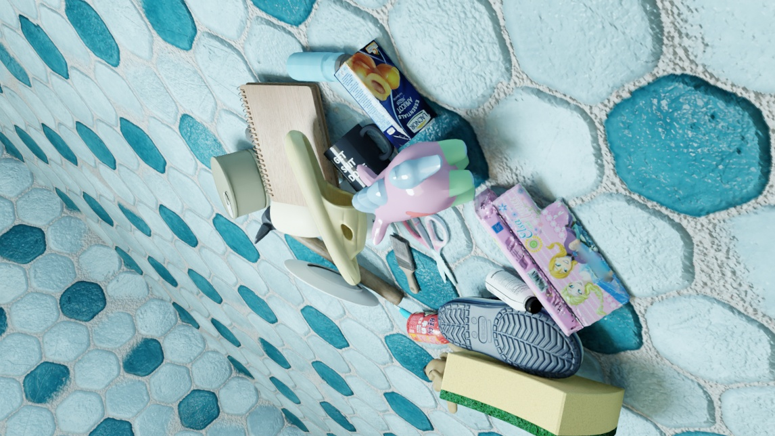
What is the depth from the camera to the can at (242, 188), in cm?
122.9
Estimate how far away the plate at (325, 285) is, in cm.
125.9
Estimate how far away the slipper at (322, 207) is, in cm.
97.5
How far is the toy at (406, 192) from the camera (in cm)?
82.8
